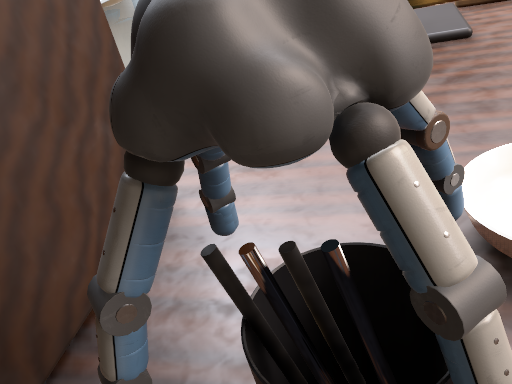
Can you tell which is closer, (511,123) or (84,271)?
(84,271)

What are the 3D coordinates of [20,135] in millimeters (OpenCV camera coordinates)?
(-197, -47, 378)

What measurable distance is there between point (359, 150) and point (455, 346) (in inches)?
2.81

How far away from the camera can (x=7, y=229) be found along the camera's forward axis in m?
0.359

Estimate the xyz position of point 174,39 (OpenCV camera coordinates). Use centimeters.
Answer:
(-2.5, -4.6, 13.7)

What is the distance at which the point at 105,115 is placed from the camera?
1.626ft

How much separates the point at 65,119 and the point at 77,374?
9.16 inches

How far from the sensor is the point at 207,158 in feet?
0.927

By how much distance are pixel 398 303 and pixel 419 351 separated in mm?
33

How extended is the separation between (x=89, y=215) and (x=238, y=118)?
1.198 feet

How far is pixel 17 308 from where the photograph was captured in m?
0.363

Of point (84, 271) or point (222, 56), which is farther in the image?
point (84, 271)

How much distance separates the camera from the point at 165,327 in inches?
16.43

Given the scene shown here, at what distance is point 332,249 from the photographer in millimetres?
184

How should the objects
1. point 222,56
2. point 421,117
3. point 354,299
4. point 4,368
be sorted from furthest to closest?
point 4,368
point 421,117
point 354,299
point 222,56

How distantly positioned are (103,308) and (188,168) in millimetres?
515

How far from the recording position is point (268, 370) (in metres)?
0.243

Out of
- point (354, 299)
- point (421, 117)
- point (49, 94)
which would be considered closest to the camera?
point (354, 299)

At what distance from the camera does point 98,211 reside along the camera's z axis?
0.472 m

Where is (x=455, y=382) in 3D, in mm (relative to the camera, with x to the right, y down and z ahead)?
(69, 66, 157)

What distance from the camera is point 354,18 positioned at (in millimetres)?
143

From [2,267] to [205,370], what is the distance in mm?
179

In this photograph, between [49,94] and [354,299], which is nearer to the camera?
[354,299]
